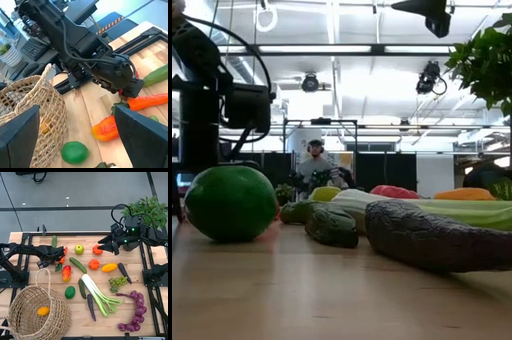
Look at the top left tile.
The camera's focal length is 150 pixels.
fingertips—the carrot near [150, 101] distance, in centimeters?

41.0 cm

